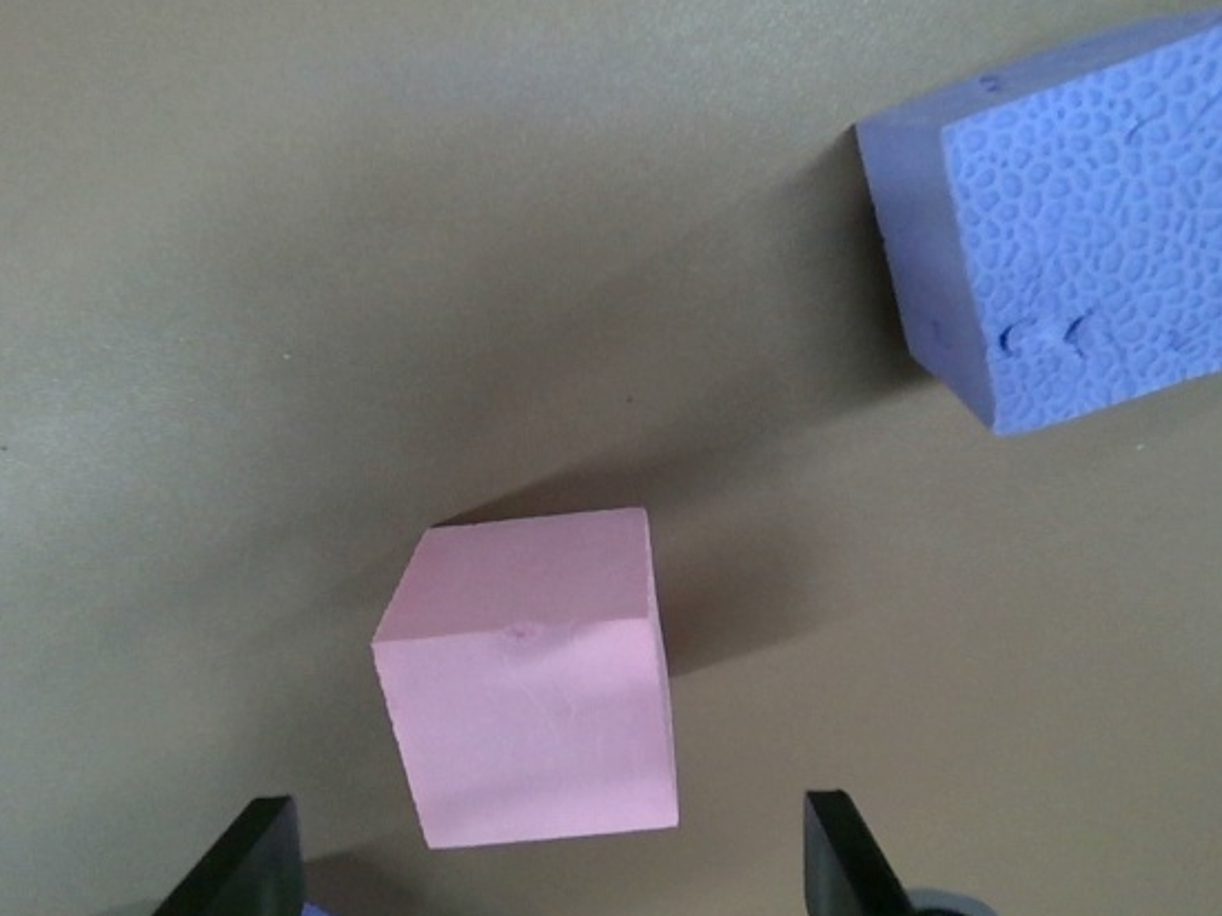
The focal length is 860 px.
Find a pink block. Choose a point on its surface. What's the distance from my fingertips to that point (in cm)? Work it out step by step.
Where the fingertips would meet: at (554, 804), depth ≈ 16.4 cm
Pink block: at (520, 653), depth ≈ 18.3 cm
Forward = object depth − fingertip depth = 18.3 − 16.4 = 1.9 cm
Right of the fingertips ≈ -0.9 cm
Down from the fingertips ≈ -2.5 cm
Total distance = √(forward² + right² + down²) = √(1.9² + (-0.9)² + (-2.5)²) = 3.3 cm
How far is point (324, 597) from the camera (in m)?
0.25
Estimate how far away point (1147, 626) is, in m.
0.25
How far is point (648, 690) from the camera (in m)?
0.19
